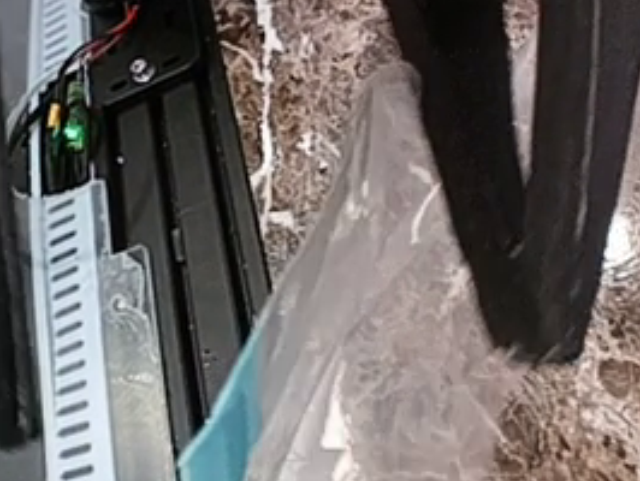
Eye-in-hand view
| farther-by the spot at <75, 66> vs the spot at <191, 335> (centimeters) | 10.4 |
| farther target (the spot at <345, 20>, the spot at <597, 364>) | spot at <345, 20> |
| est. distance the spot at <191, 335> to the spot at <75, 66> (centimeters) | 20.4 |
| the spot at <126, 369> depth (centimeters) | 37.7 |
